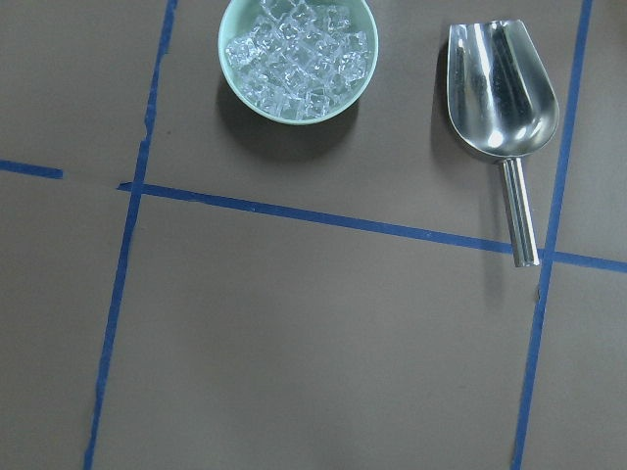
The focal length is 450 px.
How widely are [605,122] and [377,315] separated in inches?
11.54

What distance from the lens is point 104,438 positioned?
426 mm

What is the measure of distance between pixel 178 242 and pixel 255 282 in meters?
0.082

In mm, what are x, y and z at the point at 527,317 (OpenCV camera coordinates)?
(205, 81, 436)

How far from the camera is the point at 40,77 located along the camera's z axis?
1.419 ft

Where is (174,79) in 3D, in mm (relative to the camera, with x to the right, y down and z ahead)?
(-134, -148, 435)

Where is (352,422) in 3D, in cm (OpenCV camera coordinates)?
(3.6, 18.0, 43.1)

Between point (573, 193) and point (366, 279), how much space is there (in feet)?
0.717

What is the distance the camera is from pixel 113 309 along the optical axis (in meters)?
0.429

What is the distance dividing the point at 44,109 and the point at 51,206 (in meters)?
0.093

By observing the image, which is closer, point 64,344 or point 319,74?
point 319,74

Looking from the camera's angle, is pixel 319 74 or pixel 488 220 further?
pixel 488 220

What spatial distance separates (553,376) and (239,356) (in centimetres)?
30.2

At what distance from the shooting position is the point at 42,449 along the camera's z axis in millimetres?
425

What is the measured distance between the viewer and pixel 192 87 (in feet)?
1.428

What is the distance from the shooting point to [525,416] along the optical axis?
434mm

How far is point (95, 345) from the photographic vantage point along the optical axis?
1.404ft

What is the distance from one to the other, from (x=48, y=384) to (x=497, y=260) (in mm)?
443

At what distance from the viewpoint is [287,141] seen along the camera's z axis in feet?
1.430

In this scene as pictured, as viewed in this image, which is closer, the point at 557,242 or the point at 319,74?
the point at 319,74

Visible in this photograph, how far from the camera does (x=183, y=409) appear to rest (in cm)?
42.8
